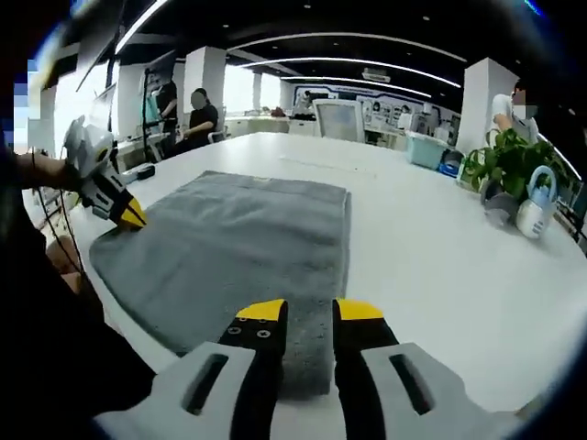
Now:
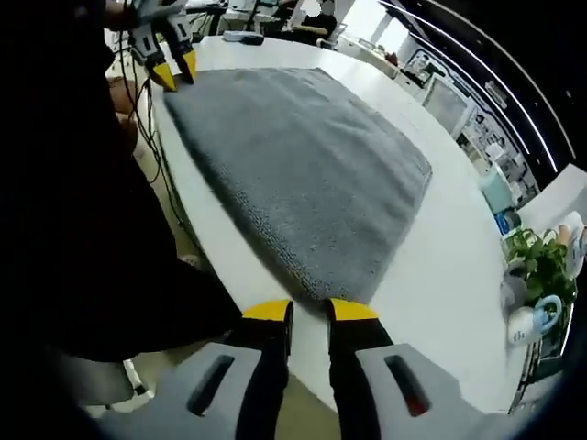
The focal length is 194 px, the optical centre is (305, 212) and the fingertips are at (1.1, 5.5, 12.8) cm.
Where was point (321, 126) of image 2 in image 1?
[220, 231]
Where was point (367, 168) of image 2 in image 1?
[275, 240]
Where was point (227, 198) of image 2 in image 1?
[168, 342]
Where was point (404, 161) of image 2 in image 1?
[313, 207]
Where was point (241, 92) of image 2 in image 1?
[146, 236]
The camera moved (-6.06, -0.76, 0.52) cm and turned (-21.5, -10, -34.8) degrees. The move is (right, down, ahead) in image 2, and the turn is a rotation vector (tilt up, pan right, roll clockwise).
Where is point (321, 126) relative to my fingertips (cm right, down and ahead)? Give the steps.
Match in image 1: (220, 231)
Lens distortion: too large to triangulate
Estimated depth ≈ 22.3 cm
Right of the camera ≈ 2.0 cm
Down from the camera ≈ -10.6 cm
Offset = (right, down, depth) - fingertips = (2.0, -10.6, 22.3) - (1.1, 5.5, 12.8) = (0.9, -16.1, 9.5) cm
Between the fingers? no
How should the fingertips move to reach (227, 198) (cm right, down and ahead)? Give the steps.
Match in image 1: (168, 342)
Lens distortion: too large to triangulate
Estimated depth ≈ 13.7 cm
Right of the camera ≈ -5.8 cm
Down from the camera ≈ -1.1 cm
Offset = (right, down, depth) - fingertips = (-5.8, -1.1, 13.7) - (1.1, 5.5, 12.8) = (-6.9, -6.6, 0.9) cm
Between the fingers? no
